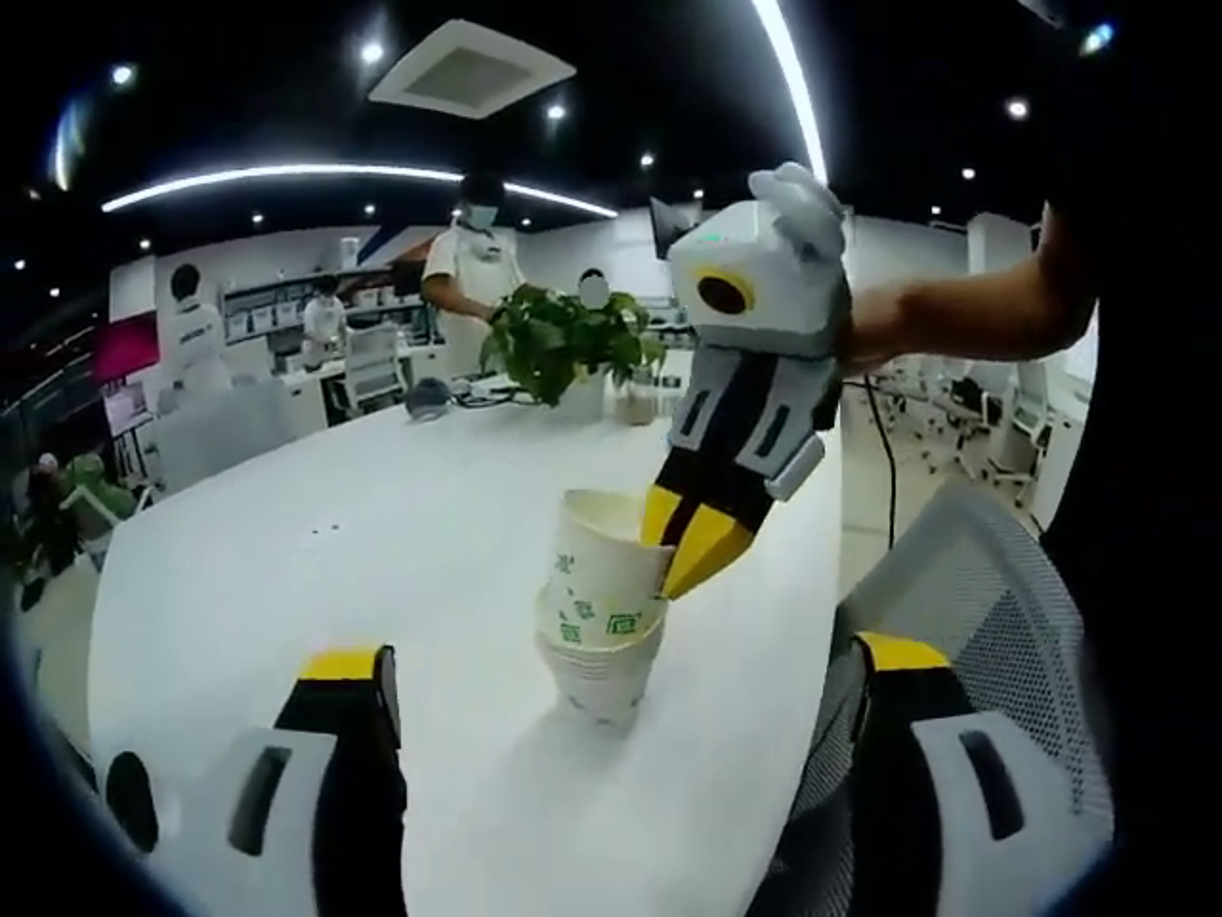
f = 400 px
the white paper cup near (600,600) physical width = 5.4 cm
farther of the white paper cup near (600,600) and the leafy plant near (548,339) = The leafy plant
